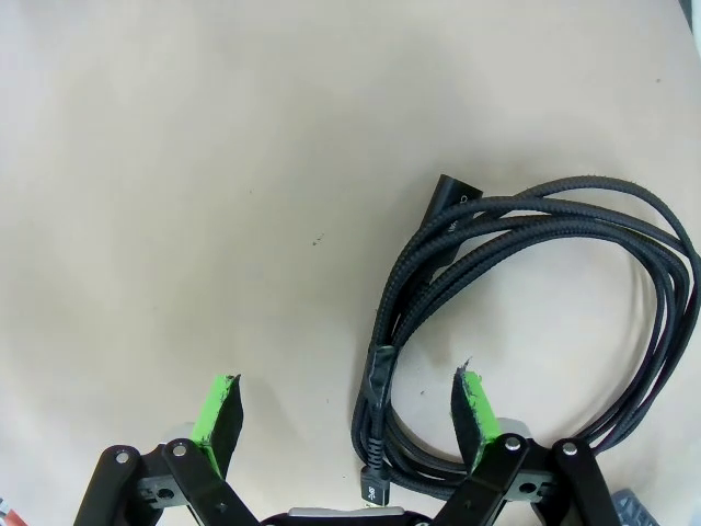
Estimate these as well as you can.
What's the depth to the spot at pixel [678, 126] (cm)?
Close to 13.8 centimetres.
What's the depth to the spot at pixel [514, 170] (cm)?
Close to 14.5 centimetres.
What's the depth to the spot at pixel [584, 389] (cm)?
Close to 17.9 centimetres.
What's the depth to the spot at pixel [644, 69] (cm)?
Close to 13.0 centimetres.
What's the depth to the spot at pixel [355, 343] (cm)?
Close to 16.5 centimetres.
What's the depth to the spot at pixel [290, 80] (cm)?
Close to 13.3 centimetres.
